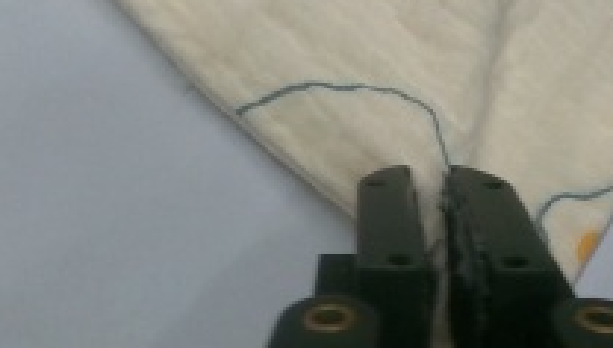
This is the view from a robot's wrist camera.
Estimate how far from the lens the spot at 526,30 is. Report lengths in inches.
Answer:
5.6
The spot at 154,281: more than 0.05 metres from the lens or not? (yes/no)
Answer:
Yes.
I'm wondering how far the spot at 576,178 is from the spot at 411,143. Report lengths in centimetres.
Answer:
3.3
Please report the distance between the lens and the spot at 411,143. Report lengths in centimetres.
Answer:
11.8
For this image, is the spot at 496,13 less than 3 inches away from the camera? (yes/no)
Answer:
No.
